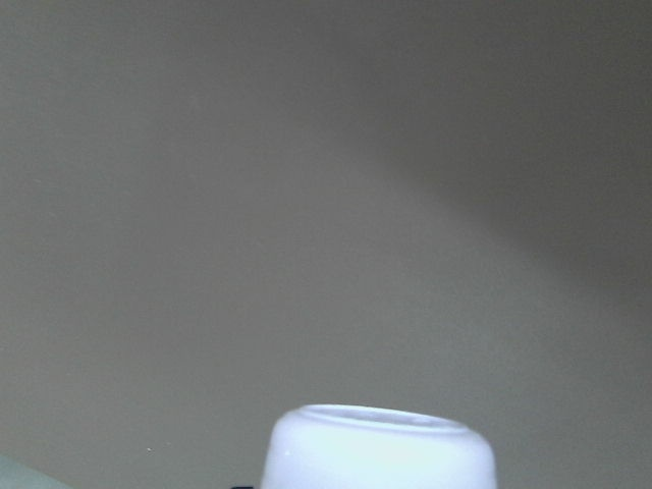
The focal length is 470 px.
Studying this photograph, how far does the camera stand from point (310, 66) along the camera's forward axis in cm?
21.4

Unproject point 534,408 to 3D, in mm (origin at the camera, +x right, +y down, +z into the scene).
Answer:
(144, 111, 327)

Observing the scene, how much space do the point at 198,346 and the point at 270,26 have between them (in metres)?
0.256

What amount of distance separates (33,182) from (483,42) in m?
0.277

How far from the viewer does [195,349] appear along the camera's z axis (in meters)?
0.379

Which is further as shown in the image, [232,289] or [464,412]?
[464,412]

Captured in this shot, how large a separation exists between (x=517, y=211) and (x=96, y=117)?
0.748ft

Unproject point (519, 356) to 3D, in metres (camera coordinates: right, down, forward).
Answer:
(0.122, 0.069, 0.300)

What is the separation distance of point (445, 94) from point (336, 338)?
18.5 centimetres

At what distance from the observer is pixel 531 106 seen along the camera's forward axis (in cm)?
20.3

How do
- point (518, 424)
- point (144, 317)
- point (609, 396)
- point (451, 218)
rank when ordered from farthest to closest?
point (144, 317) → point (518, 424) → point (609, 396) → point (451, 218)

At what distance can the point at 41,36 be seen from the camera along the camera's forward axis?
9.22 inches

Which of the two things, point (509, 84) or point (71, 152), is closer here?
point (509, 84)

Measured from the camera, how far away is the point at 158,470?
554mm

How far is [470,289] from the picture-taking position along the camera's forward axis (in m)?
0.275

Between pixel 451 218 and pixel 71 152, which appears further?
pixel 71 152

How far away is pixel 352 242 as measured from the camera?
274mm

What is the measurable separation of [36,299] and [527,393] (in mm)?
383

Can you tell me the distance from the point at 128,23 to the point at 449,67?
0.486 ft

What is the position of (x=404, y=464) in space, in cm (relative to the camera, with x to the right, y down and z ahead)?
(1.7, 4.7, 10.3)

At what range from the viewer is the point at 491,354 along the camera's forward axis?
11.97 inches

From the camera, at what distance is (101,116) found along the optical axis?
25.7cm

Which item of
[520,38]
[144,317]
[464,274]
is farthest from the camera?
[144,317]
